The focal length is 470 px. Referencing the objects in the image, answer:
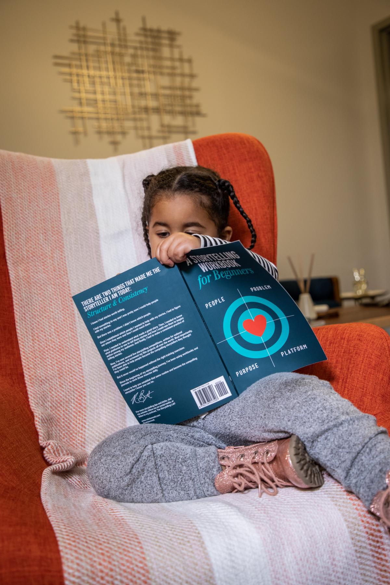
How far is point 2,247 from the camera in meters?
0.94

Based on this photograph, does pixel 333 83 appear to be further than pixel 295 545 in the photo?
Yes

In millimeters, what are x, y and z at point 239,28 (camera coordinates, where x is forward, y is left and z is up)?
(3066, -288, 1715)

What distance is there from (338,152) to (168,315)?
311 centimetres

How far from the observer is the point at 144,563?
470mm

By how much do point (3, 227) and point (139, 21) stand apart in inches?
90.6

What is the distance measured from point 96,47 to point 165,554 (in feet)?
8.96

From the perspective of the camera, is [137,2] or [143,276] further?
[137,2]

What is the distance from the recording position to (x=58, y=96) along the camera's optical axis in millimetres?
2508

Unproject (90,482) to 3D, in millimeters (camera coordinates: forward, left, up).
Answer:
(711, 157, -286)

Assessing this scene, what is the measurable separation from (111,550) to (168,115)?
2725 millimetres

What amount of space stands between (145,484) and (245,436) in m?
0.16

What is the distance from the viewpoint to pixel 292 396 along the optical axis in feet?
2.06

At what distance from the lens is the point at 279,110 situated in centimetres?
322

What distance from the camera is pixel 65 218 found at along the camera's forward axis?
1.02 metres

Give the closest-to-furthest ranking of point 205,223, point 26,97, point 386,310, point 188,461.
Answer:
1. point 188,461
2. point 205,223
3. point 386,310
4. point 26,97

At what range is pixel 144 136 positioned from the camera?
109 inches

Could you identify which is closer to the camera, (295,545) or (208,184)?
(295,545)

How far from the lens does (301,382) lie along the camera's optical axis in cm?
65

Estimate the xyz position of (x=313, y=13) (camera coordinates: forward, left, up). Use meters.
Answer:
(3.35, -0.84, 1.98)

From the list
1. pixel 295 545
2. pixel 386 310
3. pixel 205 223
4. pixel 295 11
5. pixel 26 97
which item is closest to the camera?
pixel 295 545

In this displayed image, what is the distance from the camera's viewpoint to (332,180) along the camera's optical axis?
11.2 ft

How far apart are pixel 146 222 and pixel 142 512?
0.64 meters
